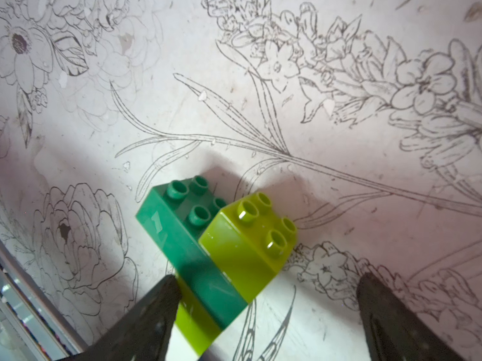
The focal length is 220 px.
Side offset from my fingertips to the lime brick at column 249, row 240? 0.8 cm to the left
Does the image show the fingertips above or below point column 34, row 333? above
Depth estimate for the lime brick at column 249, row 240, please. about 8.4 cm
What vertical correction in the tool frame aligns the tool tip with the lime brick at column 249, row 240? 2.6 cm up
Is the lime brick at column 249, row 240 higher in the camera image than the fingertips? yes
